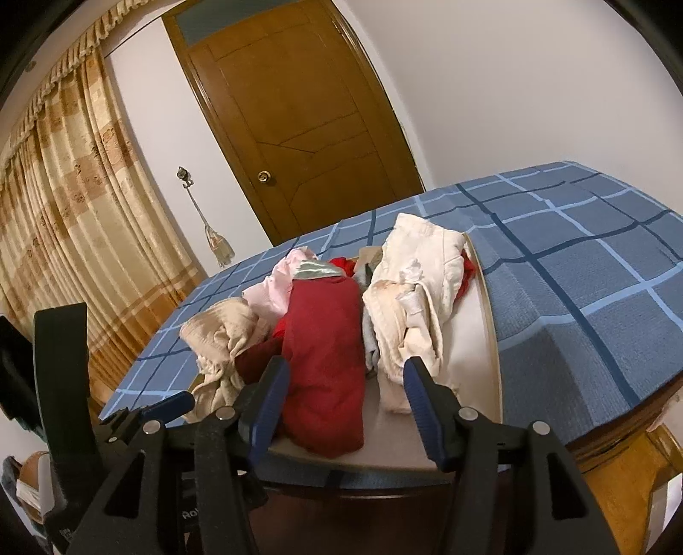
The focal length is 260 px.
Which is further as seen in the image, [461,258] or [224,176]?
[224,176]

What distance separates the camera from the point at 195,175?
1.10 meters

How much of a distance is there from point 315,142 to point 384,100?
0.45 m

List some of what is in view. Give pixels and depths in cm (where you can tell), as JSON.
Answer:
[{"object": "blue checked tablecloth", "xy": [576, 264]}, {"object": "brown door", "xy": [299, 120], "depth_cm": 109.1}, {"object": "shallow open drawer box", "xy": [488, 325]}]

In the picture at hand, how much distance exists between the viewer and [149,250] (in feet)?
3.50

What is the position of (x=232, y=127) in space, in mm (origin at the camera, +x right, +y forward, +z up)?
(-563, 1029, 836)

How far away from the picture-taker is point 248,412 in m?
0.08

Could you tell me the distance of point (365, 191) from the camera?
1332 millimetres

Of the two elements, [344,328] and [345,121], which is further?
[345,121]

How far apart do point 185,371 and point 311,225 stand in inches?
44.45

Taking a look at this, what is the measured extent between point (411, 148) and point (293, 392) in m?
1.46

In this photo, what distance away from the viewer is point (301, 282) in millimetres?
225

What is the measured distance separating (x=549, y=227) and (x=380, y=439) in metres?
0.33

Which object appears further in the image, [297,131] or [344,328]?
[297,131]

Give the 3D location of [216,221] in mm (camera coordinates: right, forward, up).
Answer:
(-679, 1234, 385)

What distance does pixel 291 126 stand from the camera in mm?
1099

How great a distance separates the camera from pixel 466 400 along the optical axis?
156 millimetres

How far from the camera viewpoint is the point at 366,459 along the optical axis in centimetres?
14.6
